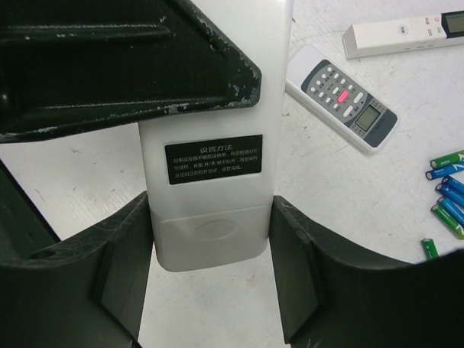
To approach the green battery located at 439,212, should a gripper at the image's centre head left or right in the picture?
Right.

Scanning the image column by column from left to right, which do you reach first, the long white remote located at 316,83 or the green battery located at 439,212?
The long white remote.

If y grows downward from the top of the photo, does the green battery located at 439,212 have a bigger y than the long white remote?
Yes.

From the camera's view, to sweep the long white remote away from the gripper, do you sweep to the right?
Yes.

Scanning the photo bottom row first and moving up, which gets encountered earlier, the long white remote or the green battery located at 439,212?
The green battery.

